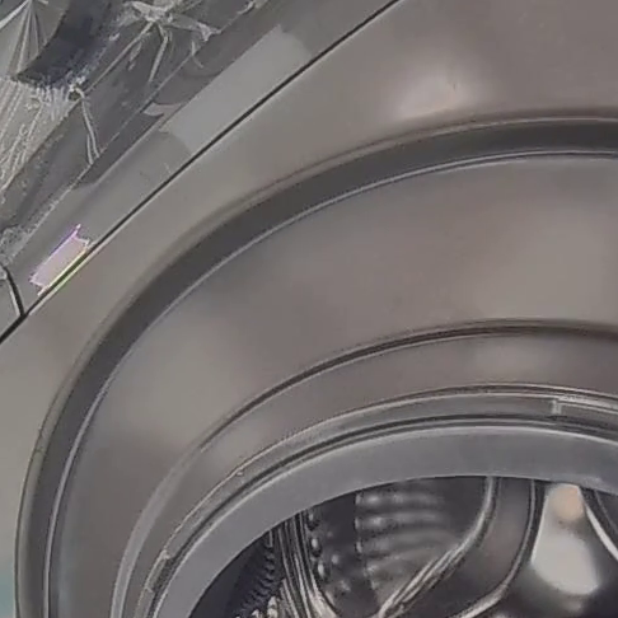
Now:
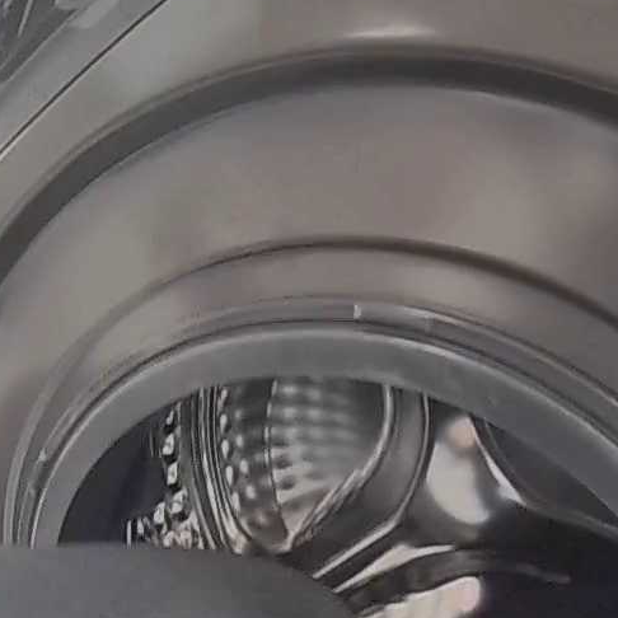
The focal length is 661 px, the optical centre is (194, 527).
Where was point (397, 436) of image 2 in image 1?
[501, 506]
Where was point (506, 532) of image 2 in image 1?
[614, 604]
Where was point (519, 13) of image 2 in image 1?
out of view
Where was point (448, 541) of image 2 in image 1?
[553, 615]
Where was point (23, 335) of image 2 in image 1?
[143, 422]
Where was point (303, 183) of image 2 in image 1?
[489, 263]
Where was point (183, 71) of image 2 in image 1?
[350, 134]
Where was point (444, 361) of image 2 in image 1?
out of view
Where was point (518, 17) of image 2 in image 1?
out of view
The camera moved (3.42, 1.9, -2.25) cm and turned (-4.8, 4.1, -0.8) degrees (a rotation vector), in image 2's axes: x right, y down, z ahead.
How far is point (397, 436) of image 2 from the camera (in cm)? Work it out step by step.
Same point in image 1: (501, 506)
Lens distortion: too large to triangulate
Depth by eye: about 47.1 cm
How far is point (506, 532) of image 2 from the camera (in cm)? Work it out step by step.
Same point in image 1: (614, 604)
Lens distortion: too large to triangulate
Depth by eye: about 45.5 cm
